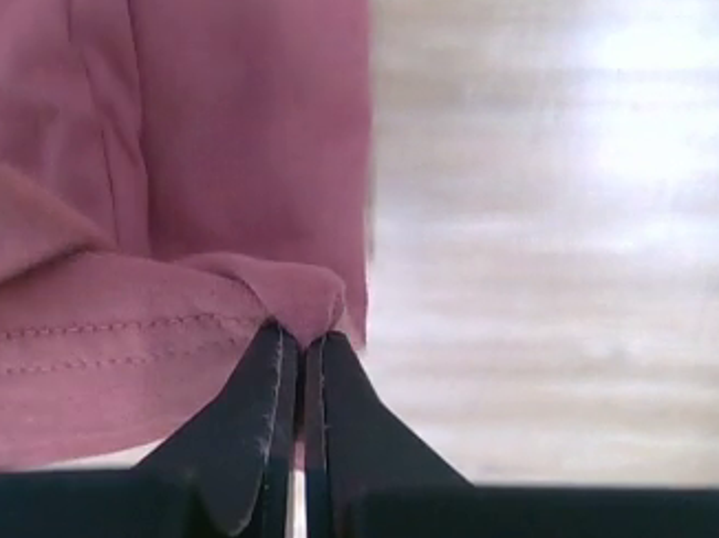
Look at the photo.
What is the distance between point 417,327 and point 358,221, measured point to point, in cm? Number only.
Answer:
3.7
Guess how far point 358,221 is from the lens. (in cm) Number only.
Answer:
23.4
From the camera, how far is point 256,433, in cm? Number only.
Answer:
9.4
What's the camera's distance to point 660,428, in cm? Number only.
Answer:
25.9
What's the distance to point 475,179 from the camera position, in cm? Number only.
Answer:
23.2
